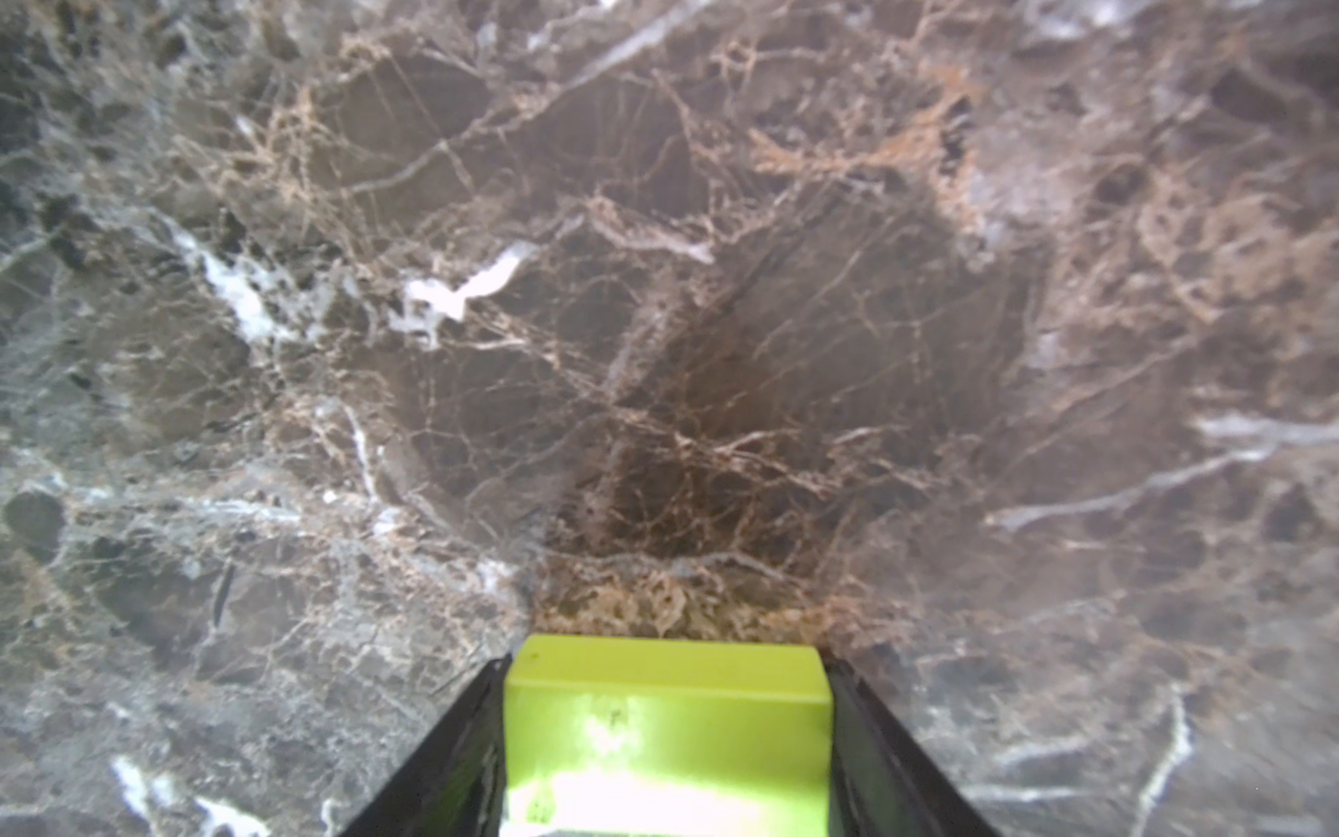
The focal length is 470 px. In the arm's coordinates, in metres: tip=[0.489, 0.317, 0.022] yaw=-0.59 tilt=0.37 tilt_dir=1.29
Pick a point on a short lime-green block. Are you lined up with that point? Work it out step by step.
Short lime-green block: pixel (662, 736)
Spot straight below the gripper: (667, 687)
Gap right in the image ≈ 0.000 m
Gap up in the image ≈ 0.001 m
Image right, in the arm's axes = (cos(yaw), sin(yaw)) = (cos(-0.59), sin(-0.59)) = (0.831, -0.556)
Image up, in the arm's axes = (-sin(yaw), cos(yaw)) = (0.556, 0.831)
Move = gap right × image right + gap up × image up = 0.000 × (0.831, -0.556) + 0.001 × (0.556, 0.831) = (0.001, 0.001) m
Target = tip + move = (0.489, 0.317) + (0.001, 0.001) = (0.490, 0.318) m
Length of the move = √(0.001² + 0.001²) = 0.001 m
Lined up (within 0.02 m)? 0.001 < 0.02, so yes
